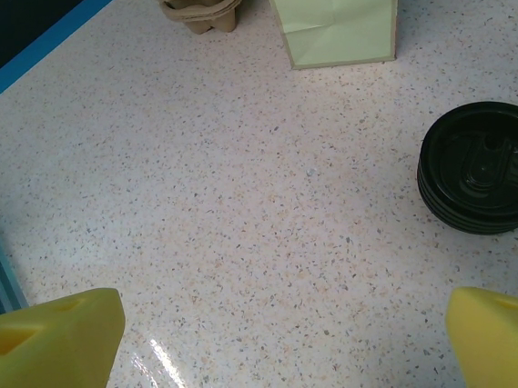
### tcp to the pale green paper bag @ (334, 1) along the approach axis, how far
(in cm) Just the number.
27.7

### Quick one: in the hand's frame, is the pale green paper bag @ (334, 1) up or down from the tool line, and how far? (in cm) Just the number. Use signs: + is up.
7.0

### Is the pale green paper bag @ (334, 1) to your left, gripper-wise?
No.

